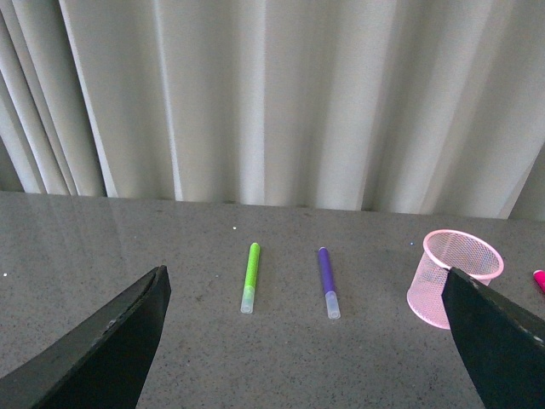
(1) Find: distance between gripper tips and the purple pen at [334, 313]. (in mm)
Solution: Approximately 362 mm.
